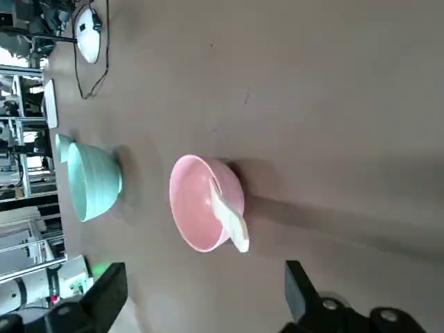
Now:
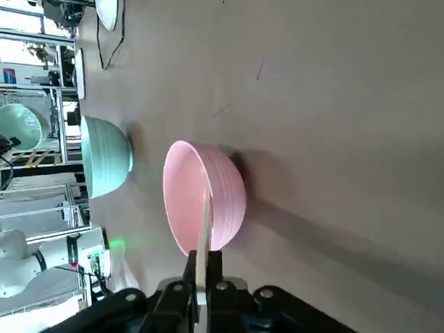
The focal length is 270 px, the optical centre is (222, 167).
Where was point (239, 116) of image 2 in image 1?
[232, 132]
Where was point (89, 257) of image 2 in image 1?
[71, 288]
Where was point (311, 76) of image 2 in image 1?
[288, 100]
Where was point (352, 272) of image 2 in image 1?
[332, 238]
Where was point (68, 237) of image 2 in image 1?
[47, 269]
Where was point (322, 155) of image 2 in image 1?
[302, 155]
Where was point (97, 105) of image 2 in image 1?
[74, 133]
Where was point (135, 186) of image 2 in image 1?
[126, 206]
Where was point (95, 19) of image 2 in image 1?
[71, 52]
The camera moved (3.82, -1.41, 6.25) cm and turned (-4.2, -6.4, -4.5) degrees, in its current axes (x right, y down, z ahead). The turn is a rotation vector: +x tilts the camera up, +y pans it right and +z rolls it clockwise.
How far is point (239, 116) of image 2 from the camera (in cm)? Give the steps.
Same point in image 1: (232, 132)
Lens distortion: small
Corrected for the turn = (232, 132) rotated by (4.2, 6.4, 4.5) degrees = (266, 113)
Disparity in x = 266 - 239 = 27 px
Pixels from centre = 266 - 222 = 44 px
Depth = (focal length · move right - pixels from centre · move ahead) / disparity = (270 · 3.82 - 44 · 6.25) / 27 = (1031.4 - 275) / 27 = 756.4 / 27 = 28.0 cm
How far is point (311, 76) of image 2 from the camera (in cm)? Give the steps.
Same point in image 1: (288, 100)
Lens distortion: small
Corrected for the turn = (288, 100) rotated by (4.2, 6.4, 4.5) degrees = (329, 83)
Disparity in x = 329 - 311 = 18 px
Pixels from centre = 329 - 222 = 107 px
Depth = (focal length · move right - pixels from centre · move ahead) / disparity = (270 · 3.82 - 107 · 6.25) / 18 = (1031.4 - 668.75) / 18 = 362.65 / 18 = 20.1 cm
